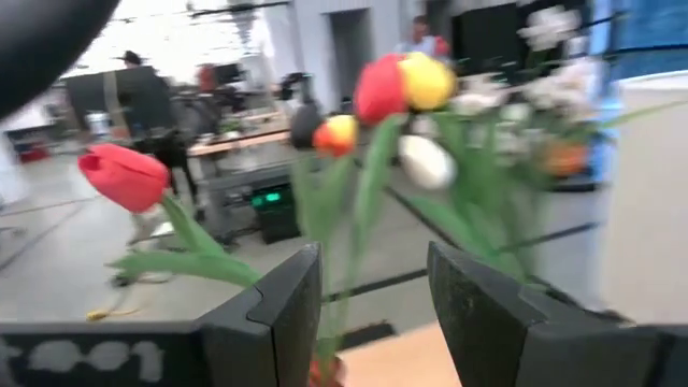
finger alignment to the red tulip at (123, 172): 139 mm left / 0 mm up
TCP line-up move for the yellow tulip at (428, 75): 52 mm right / 52 mm up
measured fingertip distance to the flower at (428, 165): 176 mm
approach-axis distance from fingertips to the red tulip at (123, 172): 95 mm
